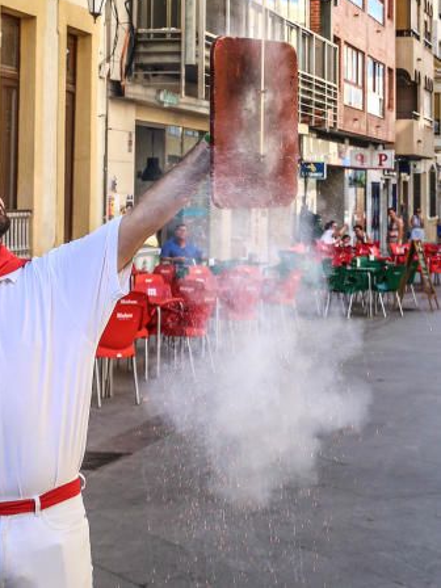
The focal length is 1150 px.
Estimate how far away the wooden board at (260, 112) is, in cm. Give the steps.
Opposite edges: (252, 38), (252, 209)
True size ~ 37.7 cm
Size in pixels = 209 - 38 = 171 px
Depth = focal length * true size / size in pixels = 1150 * 37.7 / 171 = 253.5 cm
